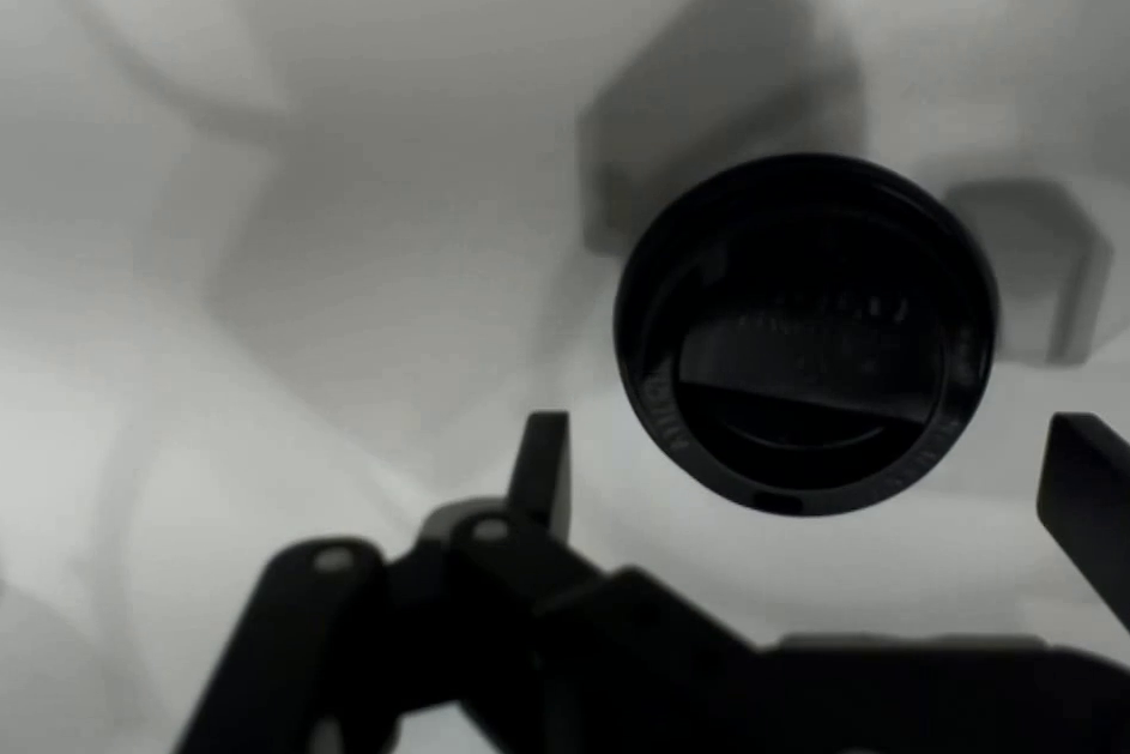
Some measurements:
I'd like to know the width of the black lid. About 0.075 meters, judging by the image.
